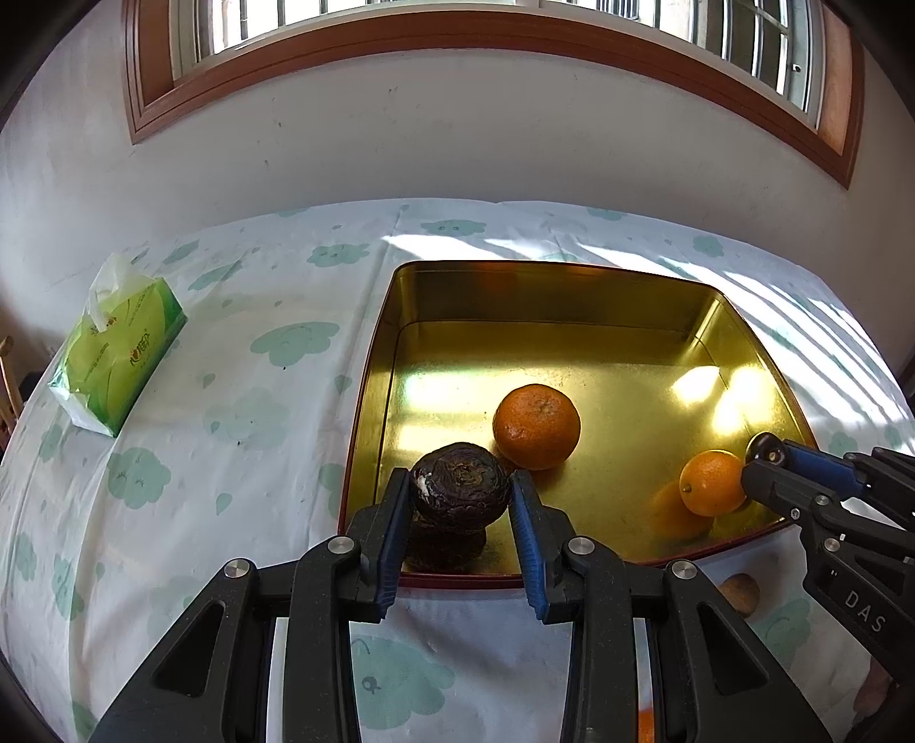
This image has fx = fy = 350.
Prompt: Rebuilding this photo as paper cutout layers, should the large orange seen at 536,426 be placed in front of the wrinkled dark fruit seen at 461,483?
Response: No

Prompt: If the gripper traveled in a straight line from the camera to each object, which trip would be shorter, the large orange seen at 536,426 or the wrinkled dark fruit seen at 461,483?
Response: The wrinkled dark fruit

